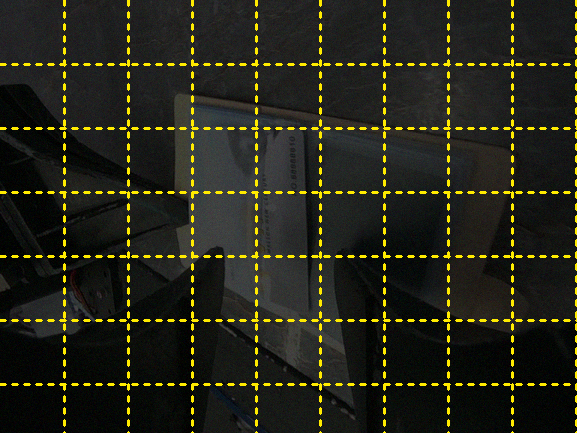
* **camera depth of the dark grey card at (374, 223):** 0.145 meters
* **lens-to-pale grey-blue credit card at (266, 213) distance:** 0.172 meters
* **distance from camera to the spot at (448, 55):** 0.115 meters
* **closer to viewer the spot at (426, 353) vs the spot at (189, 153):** The spot at (426, 353)
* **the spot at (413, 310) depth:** 0.086 meters
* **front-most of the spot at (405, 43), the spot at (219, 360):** The spot at (405, 43)
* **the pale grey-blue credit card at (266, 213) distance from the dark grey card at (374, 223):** 0.052 meters
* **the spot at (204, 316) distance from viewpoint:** 0.106 meters
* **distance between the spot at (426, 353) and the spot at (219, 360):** 0.223 meters
